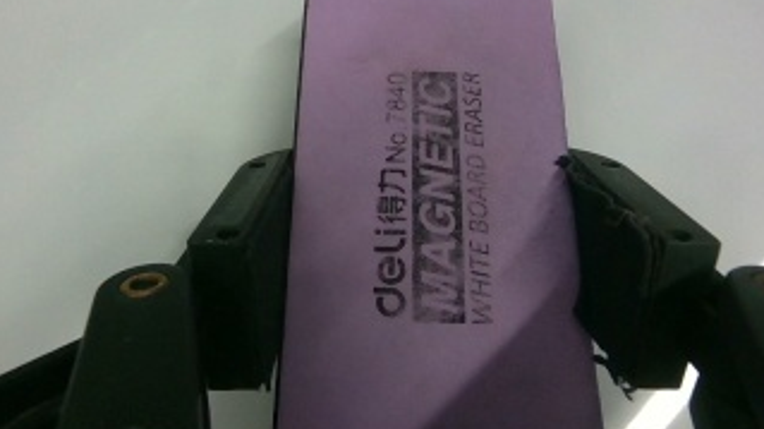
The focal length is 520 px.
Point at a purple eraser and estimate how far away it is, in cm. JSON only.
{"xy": [437, 365], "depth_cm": 7.7}
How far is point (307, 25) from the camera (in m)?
0.097
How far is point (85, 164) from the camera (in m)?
0.128
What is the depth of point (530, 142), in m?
0.089
